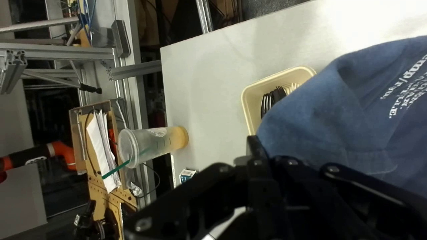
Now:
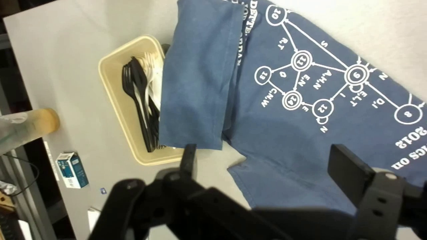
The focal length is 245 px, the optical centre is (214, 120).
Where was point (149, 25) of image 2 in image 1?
[300, 56]
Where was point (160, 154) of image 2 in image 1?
hidden
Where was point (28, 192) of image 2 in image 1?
[148, 197]
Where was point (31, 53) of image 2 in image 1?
[176, 78]
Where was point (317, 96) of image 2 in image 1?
out of view
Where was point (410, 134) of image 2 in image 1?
out of view
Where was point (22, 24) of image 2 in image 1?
[174, 53]
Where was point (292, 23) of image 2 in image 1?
out of view
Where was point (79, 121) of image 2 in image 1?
[206, 142]
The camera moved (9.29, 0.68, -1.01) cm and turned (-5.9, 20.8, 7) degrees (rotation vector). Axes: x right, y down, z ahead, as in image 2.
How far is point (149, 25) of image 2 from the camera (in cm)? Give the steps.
In image 1: (300, 56)
Lens distortion: small
With the camera's turn undone = (300, 56) rotated by (5.9, -20.8, -7) degrees = (199, 28)
Disparity in x = 199 - 149 = 50 px
Pixels from centre = 199 - 214 = -15 px
Depth = (focal length * move right - pixels from centre * move ahead) / disparity = (245 * 9.29 - (-15) * (-1.01)) / 50 = (2276.05 - 15.15) / 50 = 2260.9 / 50 = 45.2 cm
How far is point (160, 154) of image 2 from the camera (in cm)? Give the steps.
In image 1: hidden, so can't triangulate
Depth by eye ≈ 49.0 cm
